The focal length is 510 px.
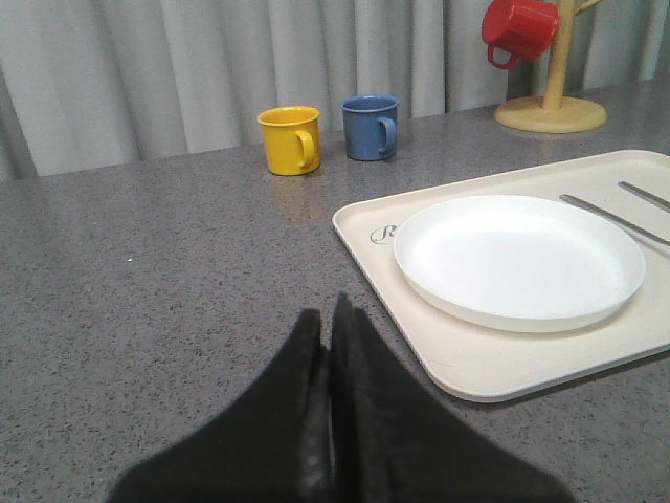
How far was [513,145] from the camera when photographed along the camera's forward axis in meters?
0.67

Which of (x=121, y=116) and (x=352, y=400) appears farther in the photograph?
(x=121, y=116)

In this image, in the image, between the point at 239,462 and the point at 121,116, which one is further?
the point at 121,116

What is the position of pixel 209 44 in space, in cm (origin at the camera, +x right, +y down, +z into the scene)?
(-16.6, -24.2, 68.1)

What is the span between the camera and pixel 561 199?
0.52 meters

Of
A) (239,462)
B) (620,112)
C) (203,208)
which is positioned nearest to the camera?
(239,462)

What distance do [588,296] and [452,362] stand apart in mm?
122

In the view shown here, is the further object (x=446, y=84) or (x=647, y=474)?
(x=446, y=84)

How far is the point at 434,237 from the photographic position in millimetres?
461

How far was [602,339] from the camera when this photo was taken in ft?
1.10

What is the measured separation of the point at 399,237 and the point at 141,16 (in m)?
0.47

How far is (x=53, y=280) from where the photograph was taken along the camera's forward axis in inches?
17.94

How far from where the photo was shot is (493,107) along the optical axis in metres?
0.84

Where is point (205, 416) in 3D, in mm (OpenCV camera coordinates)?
(-77, 111, 305)

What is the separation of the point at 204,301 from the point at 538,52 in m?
0.54

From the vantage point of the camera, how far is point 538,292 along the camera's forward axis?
380 millimetres

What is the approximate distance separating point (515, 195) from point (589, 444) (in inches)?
12.09

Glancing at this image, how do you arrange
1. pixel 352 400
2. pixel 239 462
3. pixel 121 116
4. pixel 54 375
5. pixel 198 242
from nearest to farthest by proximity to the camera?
pixel 239 462 → pixel 352 400 → pixel 54 375 → pixel 198 242 → pixel 121 116

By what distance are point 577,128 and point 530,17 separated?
0.16 meters

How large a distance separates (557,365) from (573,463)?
6.9cm

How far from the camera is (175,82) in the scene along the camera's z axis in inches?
27.46

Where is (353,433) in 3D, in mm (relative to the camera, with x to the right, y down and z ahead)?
(3, 33, 82)

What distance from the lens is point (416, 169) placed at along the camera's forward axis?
625mm
